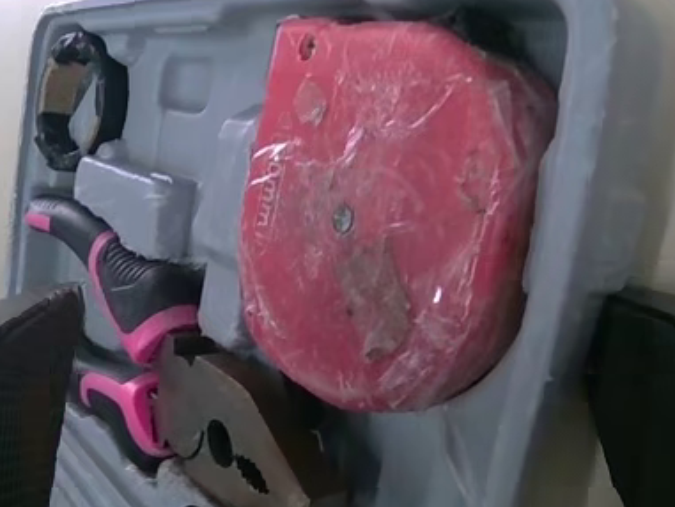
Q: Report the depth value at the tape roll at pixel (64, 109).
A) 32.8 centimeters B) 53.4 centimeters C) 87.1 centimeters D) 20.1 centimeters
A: D)
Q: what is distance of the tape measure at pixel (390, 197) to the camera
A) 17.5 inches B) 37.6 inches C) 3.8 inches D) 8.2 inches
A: C)
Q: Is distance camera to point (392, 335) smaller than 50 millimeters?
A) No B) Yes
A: A)
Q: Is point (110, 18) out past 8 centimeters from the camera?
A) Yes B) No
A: A)
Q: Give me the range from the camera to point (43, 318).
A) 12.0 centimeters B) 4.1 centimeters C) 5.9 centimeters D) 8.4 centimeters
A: D)
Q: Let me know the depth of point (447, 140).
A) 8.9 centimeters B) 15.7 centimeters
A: A)
